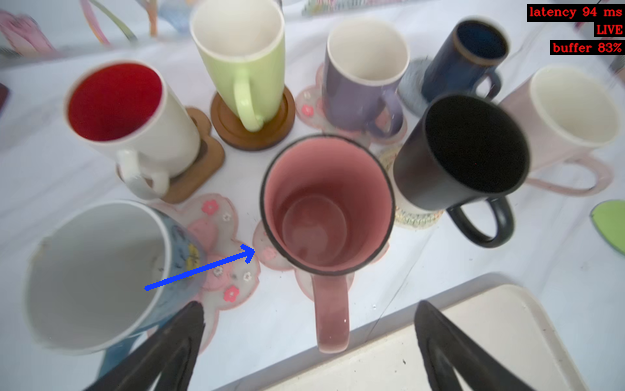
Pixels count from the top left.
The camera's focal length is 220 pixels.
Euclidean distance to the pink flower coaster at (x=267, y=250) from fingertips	153 mm
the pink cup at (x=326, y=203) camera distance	252 mm
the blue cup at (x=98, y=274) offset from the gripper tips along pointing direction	57 mm
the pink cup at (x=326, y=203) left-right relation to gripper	right
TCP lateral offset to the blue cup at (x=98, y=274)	152 mm to the left
